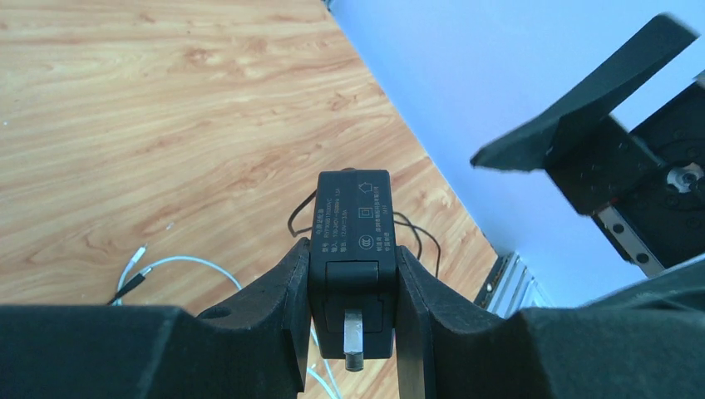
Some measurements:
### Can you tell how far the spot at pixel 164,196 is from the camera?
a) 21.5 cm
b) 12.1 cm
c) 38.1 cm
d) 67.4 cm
c)

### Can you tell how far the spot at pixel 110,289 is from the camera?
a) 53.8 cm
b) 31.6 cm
b)

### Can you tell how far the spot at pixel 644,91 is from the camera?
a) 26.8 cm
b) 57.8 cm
b)

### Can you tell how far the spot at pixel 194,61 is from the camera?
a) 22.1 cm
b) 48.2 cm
b)

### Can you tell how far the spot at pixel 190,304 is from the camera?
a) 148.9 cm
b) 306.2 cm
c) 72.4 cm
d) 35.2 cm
d)

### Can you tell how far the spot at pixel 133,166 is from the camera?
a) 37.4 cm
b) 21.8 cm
a)

